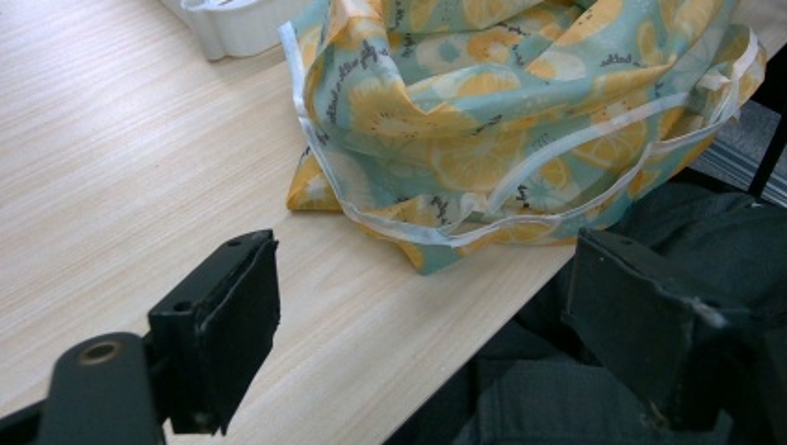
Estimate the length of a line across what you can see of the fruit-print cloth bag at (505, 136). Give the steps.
True span ~ 20.6 cm
Edges: (307, 136), (711, 136)
Span in the image = 711 - 307 = 404 px
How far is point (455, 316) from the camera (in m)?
0.182
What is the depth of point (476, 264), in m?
0.196
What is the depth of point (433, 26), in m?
0.271
